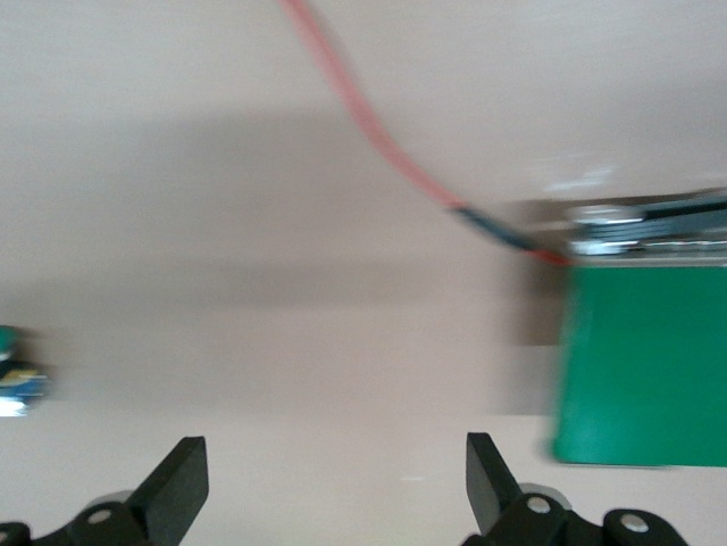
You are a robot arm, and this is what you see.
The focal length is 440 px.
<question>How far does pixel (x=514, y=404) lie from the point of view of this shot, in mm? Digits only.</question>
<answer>371</answer>
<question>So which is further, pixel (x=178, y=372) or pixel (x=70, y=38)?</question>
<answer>pixel (x=178, y=372)</answer>
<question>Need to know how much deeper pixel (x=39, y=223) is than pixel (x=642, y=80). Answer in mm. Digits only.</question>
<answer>77</answer>
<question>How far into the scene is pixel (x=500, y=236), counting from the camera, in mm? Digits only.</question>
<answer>307</answer>
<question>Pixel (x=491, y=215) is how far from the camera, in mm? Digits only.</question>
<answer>301</answer>
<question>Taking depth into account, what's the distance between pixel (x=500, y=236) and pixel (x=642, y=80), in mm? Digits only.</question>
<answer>122</answer>
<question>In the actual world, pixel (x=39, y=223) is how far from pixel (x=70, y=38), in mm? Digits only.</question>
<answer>140</answer>
